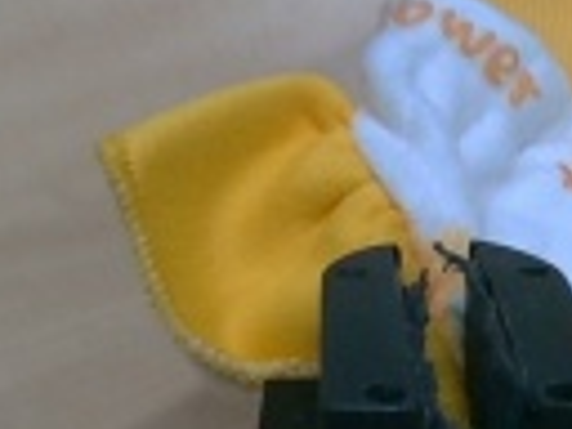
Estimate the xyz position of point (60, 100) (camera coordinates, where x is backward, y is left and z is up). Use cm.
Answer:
(-20.2, 4.6, 2.3)

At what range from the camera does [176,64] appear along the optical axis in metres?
0.21

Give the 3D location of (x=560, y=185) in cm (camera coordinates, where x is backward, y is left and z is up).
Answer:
(-12.9, -3.7, 0.4)

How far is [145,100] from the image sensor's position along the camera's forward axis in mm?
201

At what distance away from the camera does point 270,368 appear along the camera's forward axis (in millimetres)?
111

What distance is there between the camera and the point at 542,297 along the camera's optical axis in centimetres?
9.1

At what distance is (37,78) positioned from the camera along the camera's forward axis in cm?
20.6

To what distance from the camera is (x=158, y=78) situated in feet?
0.67

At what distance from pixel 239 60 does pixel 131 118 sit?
0.087 ft

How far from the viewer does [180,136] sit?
11.0cm

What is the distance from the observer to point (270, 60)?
8.18 inches

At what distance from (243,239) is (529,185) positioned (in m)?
0.04

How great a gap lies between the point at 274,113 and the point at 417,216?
2.1cm

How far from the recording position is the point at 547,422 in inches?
2.93

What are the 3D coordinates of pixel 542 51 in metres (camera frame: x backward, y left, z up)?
(-0.136, -0.036, 0.023)

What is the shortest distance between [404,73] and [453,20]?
13 mm
